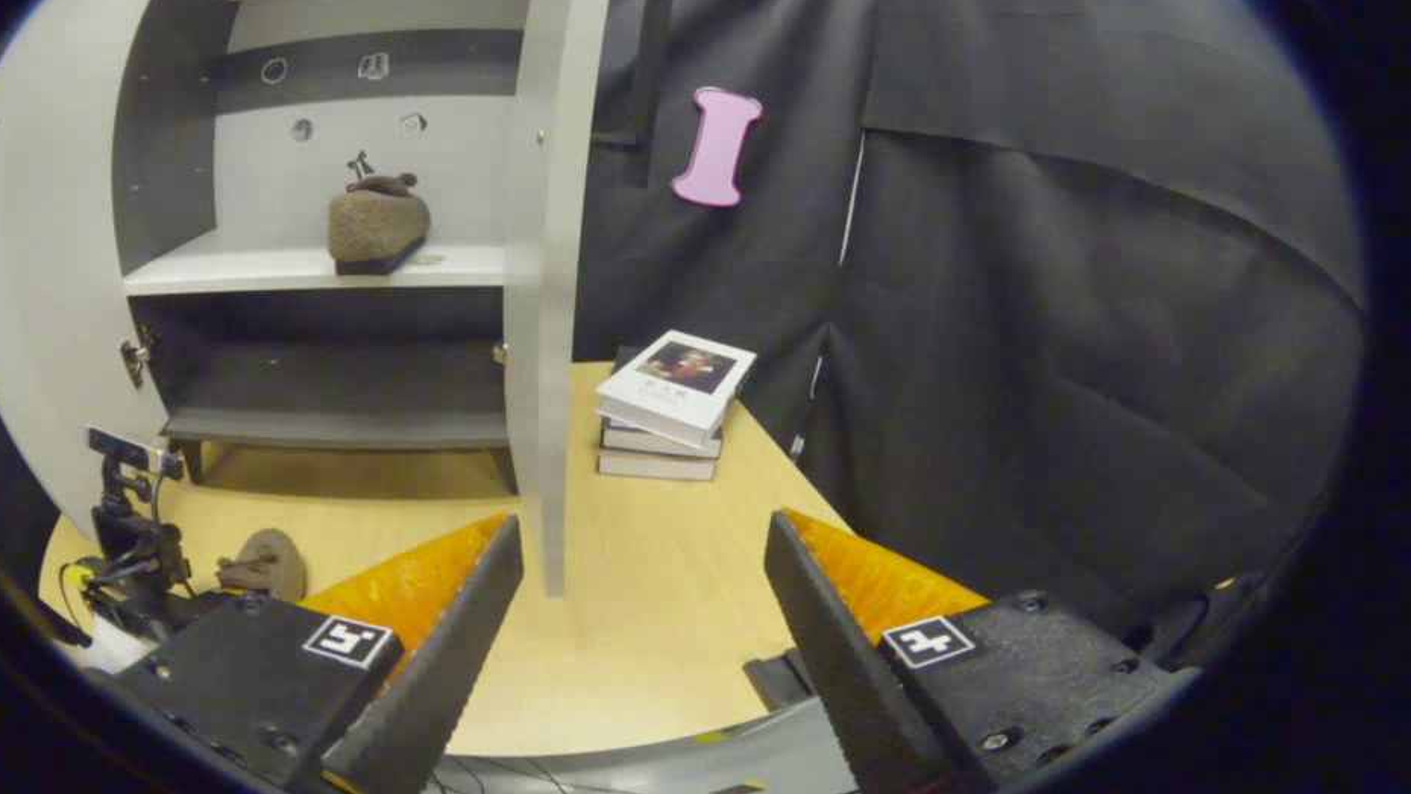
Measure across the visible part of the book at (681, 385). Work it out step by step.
True size ≈ 17.8 cm
Endpoints: (625, 364), (729, 403)
Apparent size = sqrt((729 - 625)^2 + (403 - 364)^2) = 111 px
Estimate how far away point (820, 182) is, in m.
1.059
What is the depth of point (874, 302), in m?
1.053
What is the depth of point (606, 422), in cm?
69.7
